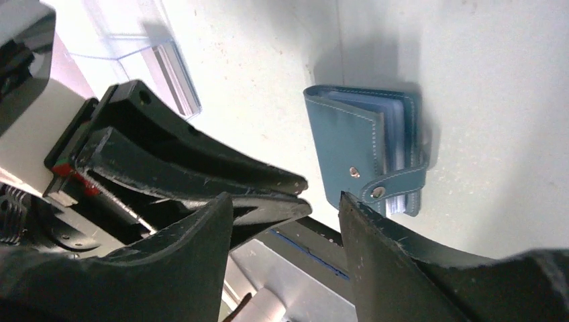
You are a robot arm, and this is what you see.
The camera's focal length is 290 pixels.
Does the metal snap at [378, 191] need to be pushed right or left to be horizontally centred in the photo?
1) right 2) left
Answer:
2) left
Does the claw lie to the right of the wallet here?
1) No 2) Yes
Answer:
1) No
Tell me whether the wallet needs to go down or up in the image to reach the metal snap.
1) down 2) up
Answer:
1) down
